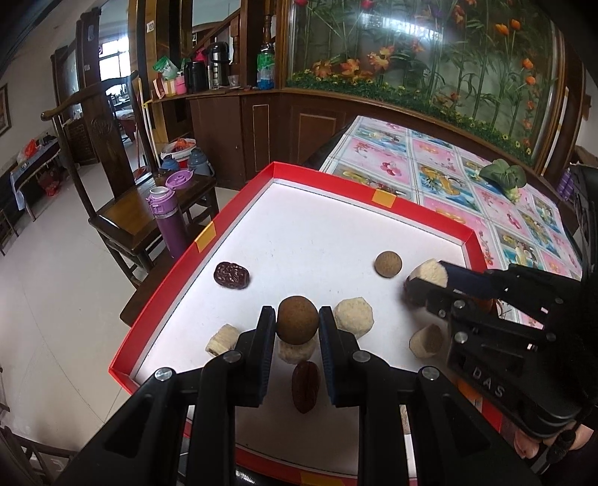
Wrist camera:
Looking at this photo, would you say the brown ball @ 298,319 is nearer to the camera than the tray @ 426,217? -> yes
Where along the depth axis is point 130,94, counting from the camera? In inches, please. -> about 23.0 in
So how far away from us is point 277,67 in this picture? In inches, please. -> about 40.7 in
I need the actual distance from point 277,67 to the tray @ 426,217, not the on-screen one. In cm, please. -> about 134.3 cm
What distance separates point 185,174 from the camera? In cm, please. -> about 44.1 cm
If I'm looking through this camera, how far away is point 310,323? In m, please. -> about 0.110 m
